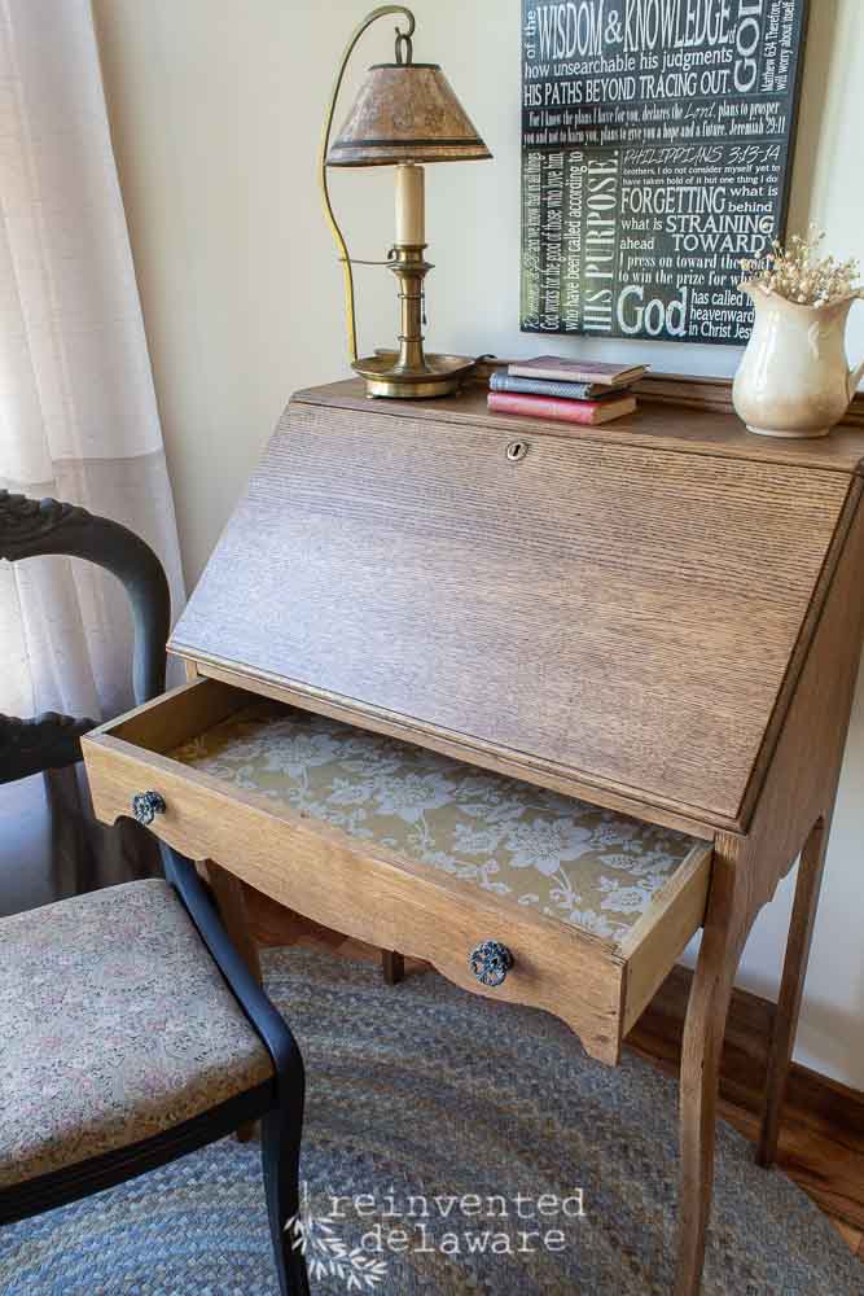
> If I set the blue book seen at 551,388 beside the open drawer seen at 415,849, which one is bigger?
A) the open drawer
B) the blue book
A) the open drawer
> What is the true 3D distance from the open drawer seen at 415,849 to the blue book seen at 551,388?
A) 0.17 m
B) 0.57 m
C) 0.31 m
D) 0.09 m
B) 0.57 m
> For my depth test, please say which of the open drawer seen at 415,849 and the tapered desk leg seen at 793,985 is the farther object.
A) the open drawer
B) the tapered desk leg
B) the tapered desk leg
